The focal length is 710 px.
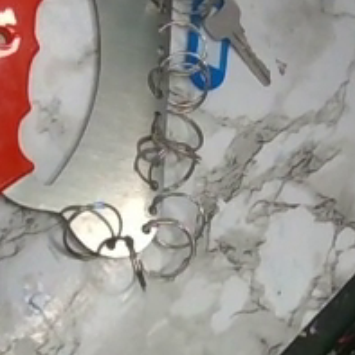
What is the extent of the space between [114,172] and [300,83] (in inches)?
4.79

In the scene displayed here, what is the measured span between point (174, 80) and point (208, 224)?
0.07 meters

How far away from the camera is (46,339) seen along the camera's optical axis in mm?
257

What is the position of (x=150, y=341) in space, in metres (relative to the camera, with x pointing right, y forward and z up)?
(-0.010, 0.281, -0.065)

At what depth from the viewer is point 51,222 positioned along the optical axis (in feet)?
0.88

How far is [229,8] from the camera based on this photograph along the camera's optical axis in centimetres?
33.2

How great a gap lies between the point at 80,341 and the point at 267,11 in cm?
18.7

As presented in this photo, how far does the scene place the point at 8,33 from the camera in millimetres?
268

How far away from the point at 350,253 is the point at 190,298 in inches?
3.99

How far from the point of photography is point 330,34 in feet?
1.23

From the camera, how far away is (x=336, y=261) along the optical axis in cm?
34.6

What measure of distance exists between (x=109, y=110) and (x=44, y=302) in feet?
0.26

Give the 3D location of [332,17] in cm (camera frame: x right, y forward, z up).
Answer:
(8.4, 38.0, 8.7)

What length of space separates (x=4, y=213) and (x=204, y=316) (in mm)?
95

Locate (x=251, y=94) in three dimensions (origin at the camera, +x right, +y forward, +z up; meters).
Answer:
(0.035, 0.335, 0.040)

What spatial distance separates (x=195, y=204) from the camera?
304 millimetres

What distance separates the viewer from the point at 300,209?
339mm

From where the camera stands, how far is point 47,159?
0.887ft
